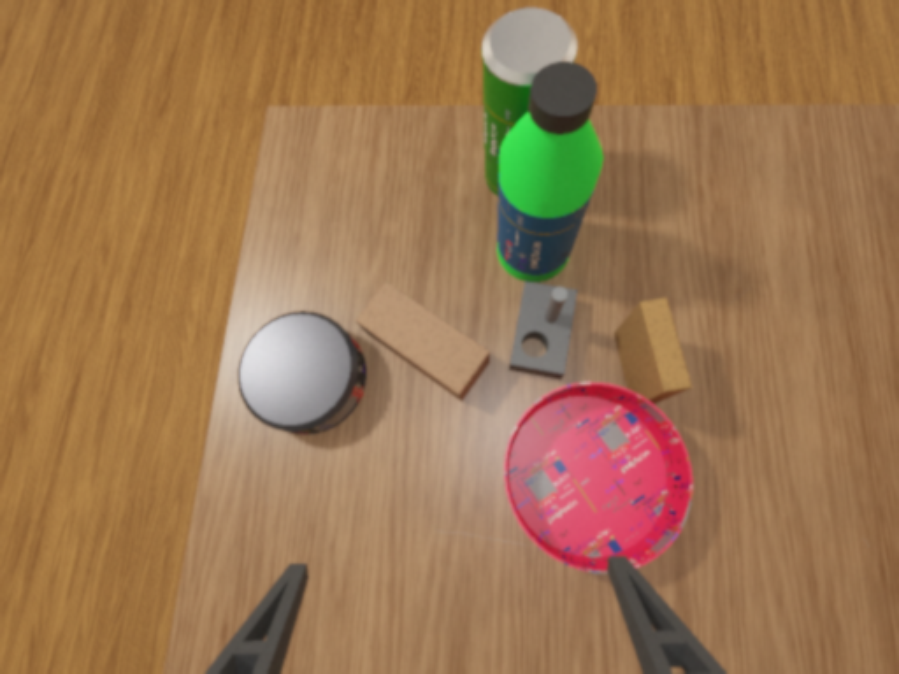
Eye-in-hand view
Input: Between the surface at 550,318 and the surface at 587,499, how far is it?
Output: 124 millimetres
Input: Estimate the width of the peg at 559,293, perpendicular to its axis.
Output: 9 millimetres
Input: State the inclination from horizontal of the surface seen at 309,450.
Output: 0 deg
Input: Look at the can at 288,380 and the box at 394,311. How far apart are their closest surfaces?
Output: 9 millimetres
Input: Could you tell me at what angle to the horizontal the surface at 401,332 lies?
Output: 0 deg
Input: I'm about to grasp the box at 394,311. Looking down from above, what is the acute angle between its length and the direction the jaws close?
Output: 38 deg
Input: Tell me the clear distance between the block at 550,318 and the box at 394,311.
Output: 14 millimetres
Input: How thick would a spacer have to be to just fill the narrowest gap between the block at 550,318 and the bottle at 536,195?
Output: 7 millimetres
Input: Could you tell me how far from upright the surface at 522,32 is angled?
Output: 90 deg
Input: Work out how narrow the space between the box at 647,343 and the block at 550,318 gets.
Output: 32 millimetres
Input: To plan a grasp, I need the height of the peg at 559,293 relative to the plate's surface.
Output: 47 millimetres
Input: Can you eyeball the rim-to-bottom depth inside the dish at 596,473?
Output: 34 millimetres
